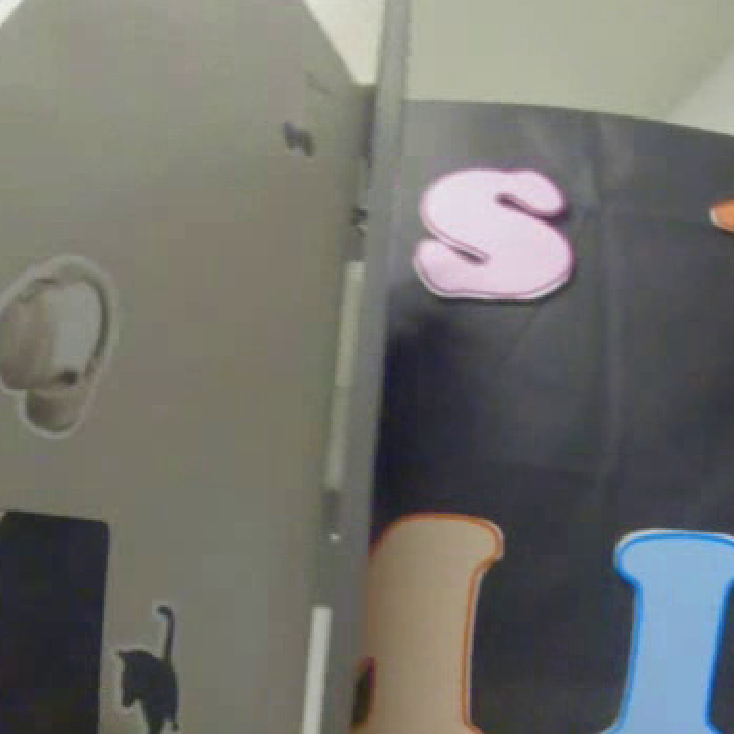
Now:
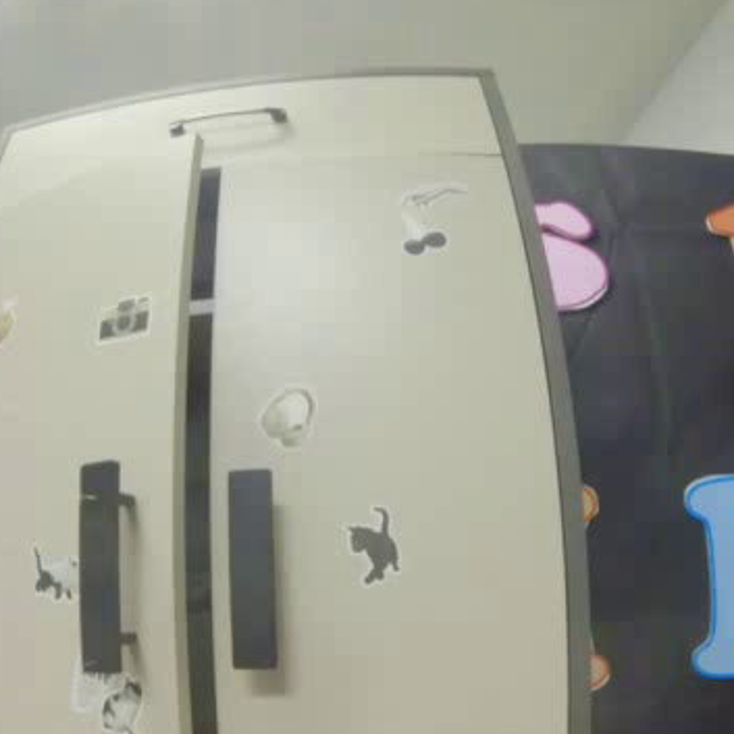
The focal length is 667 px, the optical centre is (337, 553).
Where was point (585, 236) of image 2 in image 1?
[552, 212]
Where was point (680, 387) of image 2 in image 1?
[639, 412]
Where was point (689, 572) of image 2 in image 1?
[606, 643]
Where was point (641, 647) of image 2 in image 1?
[528, 724]
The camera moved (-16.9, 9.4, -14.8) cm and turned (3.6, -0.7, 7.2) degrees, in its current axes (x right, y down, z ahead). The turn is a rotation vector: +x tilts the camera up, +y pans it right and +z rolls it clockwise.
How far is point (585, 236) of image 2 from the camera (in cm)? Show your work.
Same point in image 1: (552, 212)
Lens distortion: too large to triangulate
Estimated depth ≈ 92.7 cm
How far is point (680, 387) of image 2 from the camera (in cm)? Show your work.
Same point in image 1: (639, 412)
Lens distortion: too large to triangulate
Estimated depth ≈ 88.8 cm
